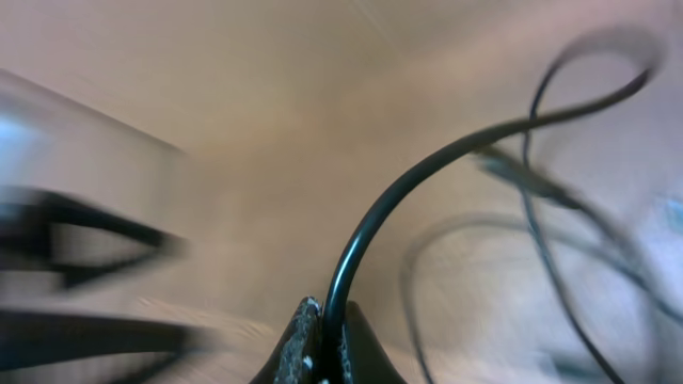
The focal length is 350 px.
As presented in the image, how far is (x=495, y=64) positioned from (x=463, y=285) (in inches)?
9.29

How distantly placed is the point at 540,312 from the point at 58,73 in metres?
0.849

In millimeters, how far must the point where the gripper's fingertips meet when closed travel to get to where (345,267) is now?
14

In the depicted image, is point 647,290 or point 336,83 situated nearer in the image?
point 647,290

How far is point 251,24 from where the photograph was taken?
0.473 metres

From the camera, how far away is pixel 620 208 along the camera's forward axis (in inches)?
10.39

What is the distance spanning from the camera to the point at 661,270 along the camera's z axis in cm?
23.9

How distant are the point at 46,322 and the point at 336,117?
44.6cm

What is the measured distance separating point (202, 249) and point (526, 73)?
24.05 inches

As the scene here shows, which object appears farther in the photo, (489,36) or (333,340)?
(489,36)

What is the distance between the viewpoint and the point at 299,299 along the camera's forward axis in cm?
46.0

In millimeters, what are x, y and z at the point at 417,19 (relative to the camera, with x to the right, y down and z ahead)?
(99, -214, 432)

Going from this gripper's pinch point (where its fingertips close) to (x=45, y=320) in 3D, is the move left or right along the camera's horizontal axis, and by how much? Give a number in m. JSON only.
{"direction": "left", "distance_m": 0.099}

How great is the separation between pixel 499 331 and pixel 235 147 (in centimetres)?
58.4

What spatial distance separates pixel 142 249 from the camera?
221 millimetres

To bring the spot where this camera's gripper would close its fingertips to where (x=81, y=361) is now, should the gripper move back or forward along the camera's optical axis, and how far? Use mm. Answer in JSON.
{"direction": "forward", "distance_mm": 32}

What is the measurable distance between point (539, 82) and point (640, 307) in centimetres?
21.0

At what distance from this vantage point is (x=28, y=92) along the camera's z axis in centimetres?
73.6

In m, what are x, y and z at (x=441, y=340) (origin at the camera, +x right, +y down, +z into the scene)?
(0.096, 0.141, 0.323)

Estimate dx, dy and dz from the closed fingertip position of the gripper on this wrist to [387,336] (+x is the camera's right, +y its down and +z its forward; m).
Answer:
(0.051, 0.118, 0.266)

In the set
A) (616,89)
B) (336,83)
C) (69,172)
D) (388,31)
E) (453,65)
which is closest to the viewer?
(616,89)

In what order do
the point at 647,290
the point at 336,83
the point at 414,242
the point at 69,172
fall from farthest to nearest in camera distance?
1. the point at 69,172
2. the point at 336,83
3. the point at 414,242
4. the point at 647,290

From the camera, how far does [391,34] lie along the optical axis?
1.510 ft

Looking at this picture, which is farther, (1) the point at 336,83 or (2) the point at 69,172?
(2) the point at 69,172

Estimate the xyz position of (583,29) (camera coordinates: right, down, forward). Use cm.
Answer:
(22.9, -15.1, 32.1)

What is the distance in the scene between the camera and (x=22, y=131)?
730mm

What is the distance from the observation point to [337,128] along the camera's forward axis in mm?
513
